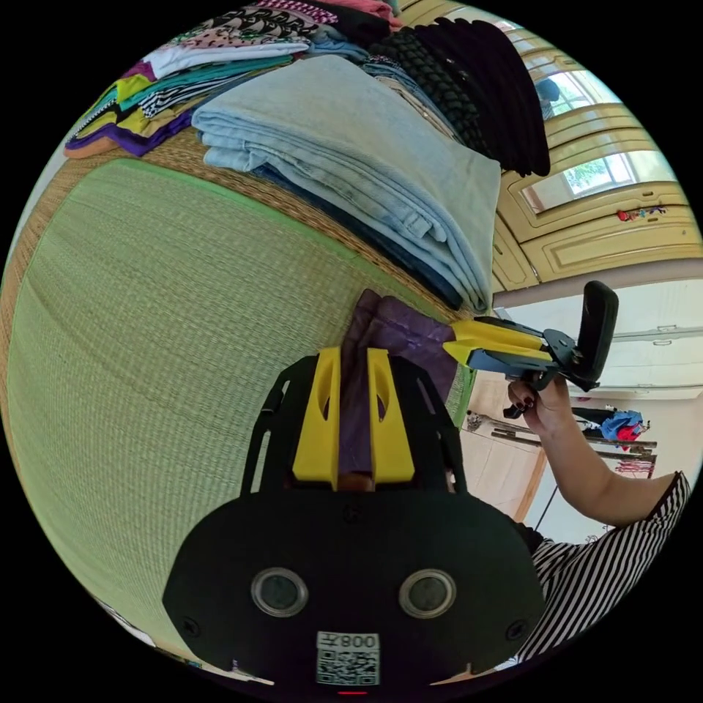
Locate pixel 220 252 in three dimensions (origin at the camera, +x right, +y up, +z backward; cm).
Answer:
(-16.7, 13.2, -20.2)

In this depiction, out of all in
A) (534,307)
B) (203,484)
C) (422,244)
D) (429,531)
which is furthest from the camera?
(534,307)

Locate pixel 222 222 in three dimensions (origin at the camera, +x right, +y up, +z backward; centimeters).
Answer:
(-17.4, 17.7, -20.0)

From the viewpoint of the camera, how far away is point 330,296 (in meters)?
0.261

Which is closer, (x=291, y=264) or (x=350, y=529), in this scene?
(x=350, y=529)

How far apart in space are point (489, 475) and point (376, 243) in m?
2.400

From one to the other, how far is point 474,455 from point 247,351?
194.2 centimetres

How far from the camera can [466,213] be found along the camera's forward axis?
296mm

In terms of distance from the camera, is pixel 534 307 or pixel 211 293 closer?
pixel 211 293

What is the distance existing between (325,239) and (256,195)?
0.125 meters

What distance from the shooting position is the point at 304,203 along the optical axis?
245 mm

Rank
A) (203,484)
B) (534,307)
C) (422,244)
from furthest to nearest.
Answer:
(534,307)
(422,244)
(203,484)

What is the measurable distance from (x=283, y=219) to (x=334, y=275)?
0.359ft

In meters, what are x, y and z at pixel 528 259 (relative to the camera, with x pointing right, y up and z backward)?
(1.313, 0.750, -1.113)

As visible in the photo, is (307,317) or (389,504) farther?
(307,317)

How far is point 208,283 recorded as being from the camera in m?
0.198

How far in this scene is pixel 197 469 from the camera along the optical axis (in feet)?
0.611

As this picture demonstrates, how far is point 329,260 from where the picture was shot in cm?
26.1

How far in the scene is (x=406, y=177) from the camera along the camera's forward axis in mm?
184

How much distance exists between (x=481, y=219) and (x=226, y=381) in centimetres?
53.5

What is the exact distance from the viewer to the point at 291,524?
0.044 meters

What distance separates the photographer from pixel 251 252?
0.718 feet

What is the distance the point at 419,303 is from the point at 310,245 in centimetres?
18.9
